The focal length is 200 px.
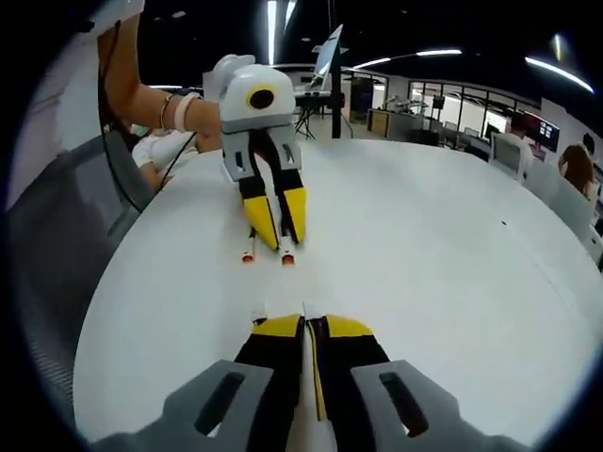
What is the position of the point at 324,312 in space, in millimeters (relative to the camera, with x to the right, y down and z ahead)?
(12, 57, 129)

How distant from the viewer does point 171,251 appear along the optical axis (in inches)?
6.92

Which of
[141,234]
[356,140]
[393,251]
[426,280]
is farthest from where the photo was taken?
[356,140]

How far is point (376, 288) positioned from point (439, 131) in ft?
18.215

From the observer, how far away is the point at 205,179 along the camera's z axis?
331 millimetres

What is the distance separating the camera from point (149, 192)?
11.27 inches

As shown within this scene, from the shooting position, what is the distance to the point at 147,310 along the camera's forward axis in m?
0.117

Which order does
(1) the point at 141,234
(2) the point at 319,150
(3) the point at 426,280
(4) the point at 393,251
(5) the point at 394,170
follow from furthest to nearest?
(2) the point at 319,150 > (5) the point at 394,170 > (1) the point at 141,234 > (4) the point at 393,251 > (3) the point at 426,280

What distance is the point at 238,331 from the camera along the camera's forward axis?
115 millimetres

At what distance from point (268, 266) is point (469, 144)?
4.902 m

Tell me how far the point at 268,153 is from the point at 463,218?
0.896 ft

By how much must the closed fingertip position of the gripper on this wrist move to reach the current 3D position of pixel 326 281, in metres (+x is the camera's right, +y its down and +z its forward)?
(0.003, -0.015, 0.024)

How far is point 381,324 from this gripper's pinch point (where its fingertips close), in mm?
41

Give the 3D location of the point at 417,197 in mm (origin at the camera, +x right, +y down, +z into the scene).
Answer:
(167, -49, 267)

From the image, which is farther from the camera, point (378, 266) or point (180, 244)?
point (180, 244)

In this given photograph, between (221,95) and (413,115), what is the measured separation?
5.492m

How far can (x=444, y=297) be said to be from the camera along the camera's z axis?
0.426 feet

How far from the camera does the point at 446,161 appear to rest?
0.474 m

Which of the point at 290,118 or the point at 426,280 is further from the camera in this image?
the point at 290,118

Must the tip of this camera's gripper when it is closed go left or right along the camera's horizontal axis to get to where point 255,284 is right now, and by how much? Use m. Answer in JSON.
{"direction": "left", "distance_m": 0.052}

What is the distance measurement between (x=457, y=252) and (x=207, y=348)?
24.3 centimetres

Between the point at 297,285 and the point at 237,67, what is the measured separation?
0.682ft

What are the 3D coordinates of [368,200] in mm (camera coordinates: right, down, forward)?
(82, -39, 257)

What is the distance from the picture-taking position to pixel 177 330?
0.356 ft

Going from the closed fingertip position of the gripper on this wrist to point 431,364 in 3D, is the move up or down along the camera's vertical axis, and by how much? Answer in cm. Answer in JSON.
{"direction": "down", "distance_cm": 3.2}

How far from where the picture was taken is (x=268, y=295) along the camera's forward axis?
141mm
